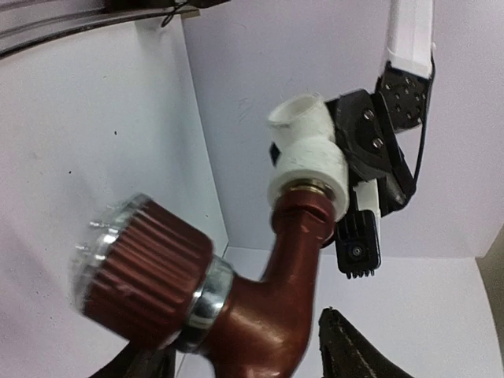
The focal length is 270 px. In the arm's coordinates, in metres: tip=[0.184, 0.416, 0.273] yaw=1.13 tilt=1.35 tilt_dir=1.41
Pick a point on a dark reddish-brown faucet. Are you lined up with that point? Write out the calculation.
Dark reddish-brown faucet: pixel (213, 313)
Spot straight below the gripper: (252, 325)
Error right in the picture ≈ -0.015 m
Error up in the picture ≈ 0.015 m
Picture right, in the arm's axes = (cos(yaw), sin(yaw)) = (cos(1.13), sin(1.13)) = (0.427, 0.904)
Picture up, in the arm's axes = (-sin(yaw), cos(yaw)) = (-0.904, 0.427)
Move = error right × picture right + error up × picture up = -0.015 × (0.427, 0.904) + 0.015 × (-0.904, 0.427) = (-0.020, -0.007) m
Goal = tip + move = (0.184, 0.416) + (-0.020, -0.007) = (0.164, 0.409) m
Length of the move = √((-0.020)² + (-0.007)²) = 0.021 m
Lined up (within 0.02 m)? 0.021 ≥ 0.02, so no
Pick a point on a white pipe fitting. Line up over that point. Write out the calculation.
White pipe fitting: pixel (302, 126)
Spot straight below the gripper: (252, 325)
Error right in the picture ≈ 0.069 m
Error up in the picture ≈ 0.074 m
Picture right, in the arm's axes = (cos(yaw), sin(yaw)) = (cos(1.13), sin(1.13)) = (0.427, 0.904)
Picture up, in the arm's axes = (-sin(yaw), cos(yaw)) = (-0.904, 0.427)
Move = error right × picture right + error up × picture up = 0.069 × (0.427, 0.904) + 0.074 × (-0.904, 0.427) = (-0.037, 0.094) m
Goal = tip + move = (0.184, 0.416) + (-0.037, 0.094) = (0.147, 0.510) m
Length of the move = √((-0.037)² + 0.094²) = 0.101 m
Lined up to begin with (within 0.02 m)? 0.101 ≥ 0.02, so no
